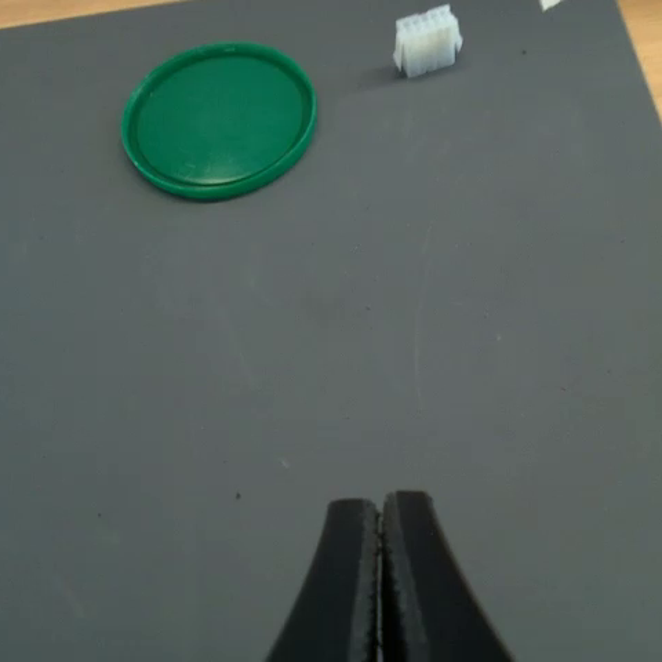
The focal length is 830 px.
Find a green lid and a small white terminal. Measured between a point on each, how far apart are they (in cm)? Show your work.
Green lid: pixel (219, 120), depth: about 37.9 cm
Small white terminal: pixel (428, 43), depth: about 37.1 cm
Difference in the image plane: about 9.8 cm
Depth difference = 37.9 - 37.1 = 0.8 cm
Straight-line distance = sqrt(difference in the image plane^2 + depth difference^2) = sqrt(9.8^2 + 0.8^2) = 9.8 cm
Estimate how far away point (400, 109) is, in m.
0.374
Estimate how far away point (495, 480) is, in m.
0.288
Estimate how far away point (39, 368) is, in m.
0.328
